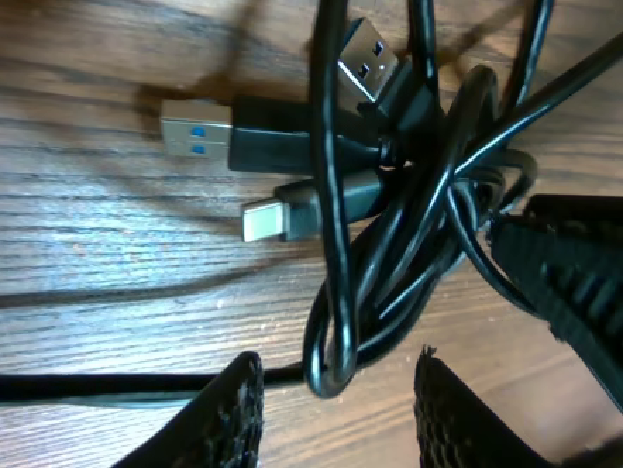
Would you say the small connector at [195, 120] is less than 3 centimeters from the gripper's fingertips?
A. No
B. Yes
A

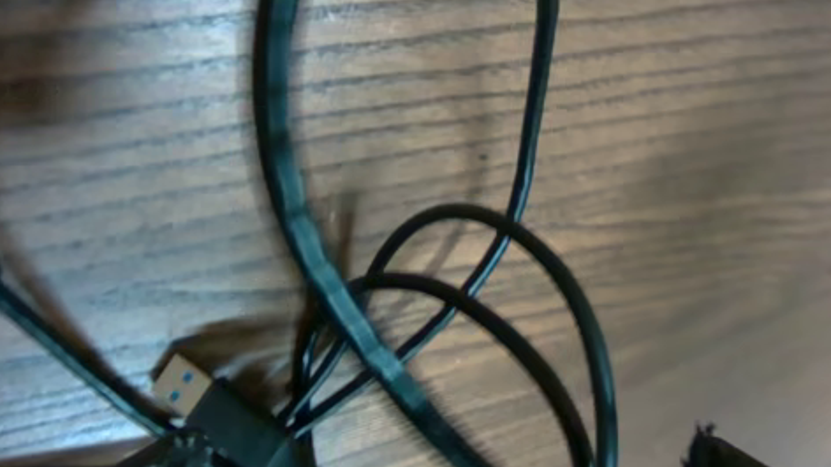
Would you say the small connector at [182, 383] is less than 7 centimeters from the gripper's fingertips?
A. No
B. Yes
A

